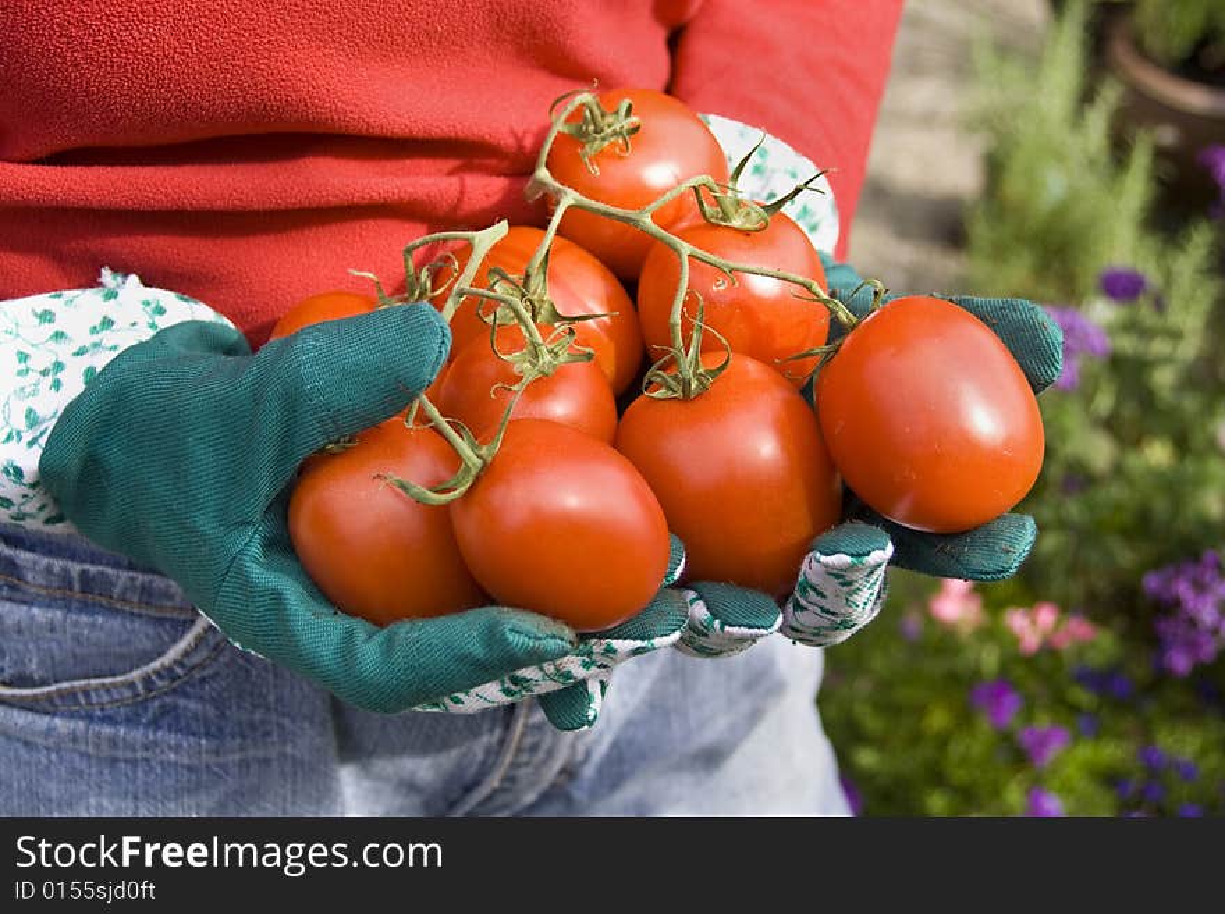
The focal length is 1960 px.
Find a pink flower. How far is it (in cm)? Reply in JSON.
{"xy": [1047, 628], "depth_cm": 114.1}
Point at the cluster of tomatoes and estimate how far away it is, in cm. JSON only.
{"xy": [653, 408], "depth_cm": 57.3}
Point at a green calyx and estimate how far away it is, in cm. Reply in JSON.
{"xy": [744, 206], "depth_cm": 59.6}
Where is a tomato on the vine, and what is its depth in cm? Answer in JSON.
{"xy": [737, 473], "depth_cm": 56.3}
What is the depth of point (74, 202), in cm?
57.8
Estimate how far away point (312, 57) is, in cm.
57.5
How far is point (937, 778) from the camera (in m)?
1.07
